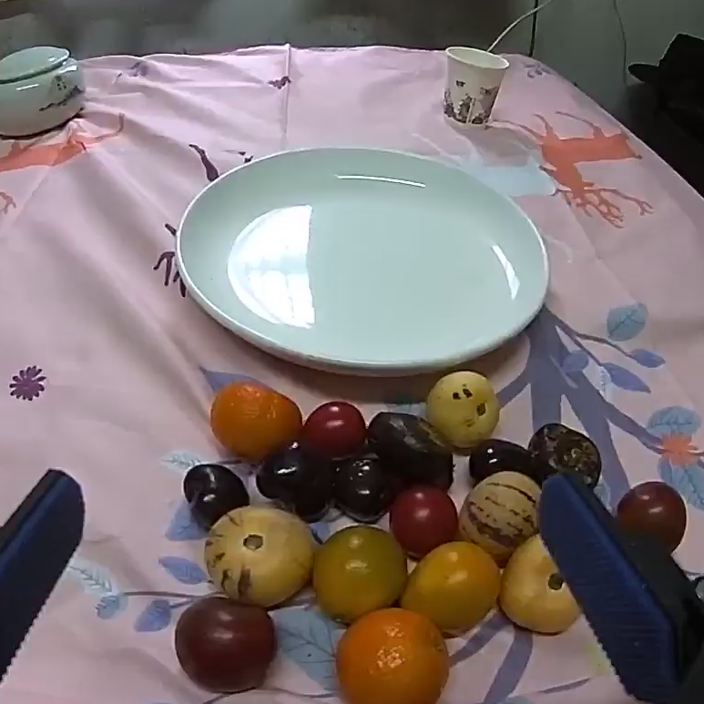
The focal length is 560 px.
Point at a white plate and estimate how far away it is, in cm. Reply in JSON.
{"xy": [346, 259], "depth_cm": 39.9}
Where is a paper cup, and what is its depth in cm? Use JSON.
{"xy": [473, 74], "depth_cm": 54.3}
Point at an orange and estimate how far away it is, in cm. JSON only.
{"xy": [392, 661], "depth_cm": 16.8}
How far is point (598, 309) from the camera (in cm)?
36.3
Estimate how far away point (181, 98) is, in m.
0.636
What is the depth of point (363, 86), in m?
0.677
